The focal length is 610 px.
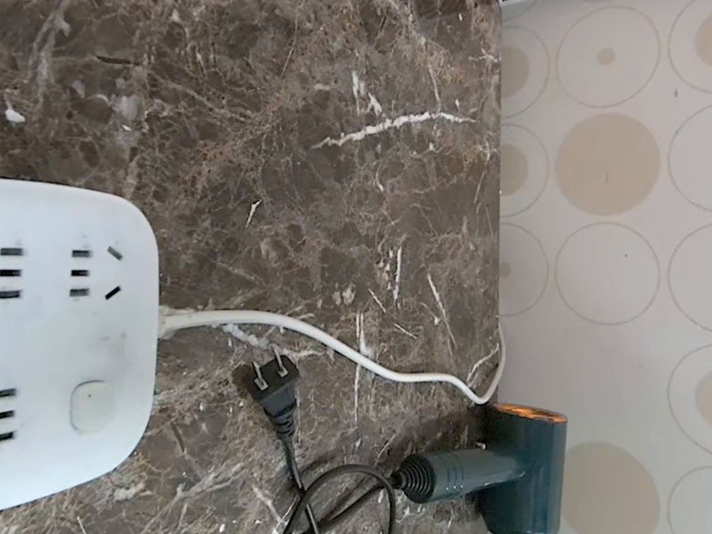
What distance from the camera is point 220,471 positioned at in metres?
0.312

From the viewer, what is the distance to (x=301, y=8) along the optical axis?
1.175ft

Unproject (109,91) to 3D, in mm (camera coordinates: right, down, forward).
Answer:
(-105, -70, 245)

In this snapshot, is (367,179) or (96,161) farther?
(367,179)

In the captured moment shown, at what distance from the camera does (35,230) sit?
0.191 meters

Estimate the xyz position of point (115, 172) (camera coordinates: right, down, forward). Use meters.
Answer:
(-0.104, -0.038, 0.250)

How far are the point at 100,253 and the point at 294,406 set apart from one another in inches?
6.07

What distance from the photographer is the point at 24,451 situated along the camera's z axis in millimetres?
192

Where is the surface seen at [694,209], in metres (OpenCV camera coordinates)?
(0.339, -0.056, 0.645)

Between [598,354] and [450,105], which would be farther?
[598,354]

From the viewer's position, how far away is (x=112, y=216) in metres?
0.216

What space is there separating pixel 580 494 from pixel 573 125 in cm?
38.2

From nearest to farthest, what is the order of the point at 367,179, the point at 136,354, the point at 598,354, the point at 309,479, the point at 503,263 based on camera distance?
1. the point at 136,354
2. the point at 309,479
3. the point at 367,179
4. the point at 598,354
5. the point at 503,263

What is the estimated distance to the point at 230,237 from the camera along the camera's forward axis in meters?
0.312

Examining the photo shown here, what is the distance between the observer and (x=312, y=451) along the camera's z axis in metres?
0.382

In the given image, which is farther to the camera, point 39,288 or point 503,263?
point 503,263

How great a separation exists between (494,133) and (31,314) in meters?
0.539

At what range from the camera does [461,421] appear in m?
0.588

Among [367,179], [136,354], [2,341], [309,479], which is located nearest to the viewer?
[2,341]

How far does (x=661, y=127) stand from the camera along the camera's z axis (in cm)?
65.9

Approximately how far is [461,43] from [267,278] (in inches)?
13.45

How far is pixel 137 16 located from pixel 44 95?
59 mm

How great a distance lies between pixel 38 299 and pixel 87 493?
9.3 cm
